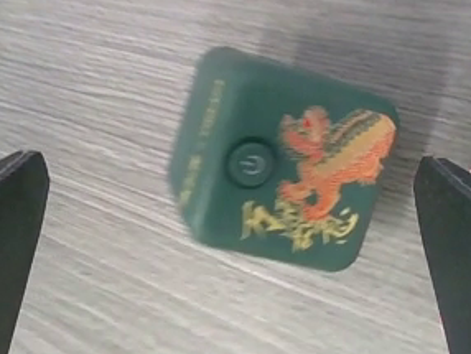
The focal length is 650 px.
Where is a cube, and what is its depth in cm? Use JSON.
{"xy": [282, 163], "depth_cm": 18.2}
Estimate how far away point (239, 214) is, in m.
0.182
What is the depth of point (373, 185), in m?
0.192
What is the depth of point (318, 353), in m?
0.241
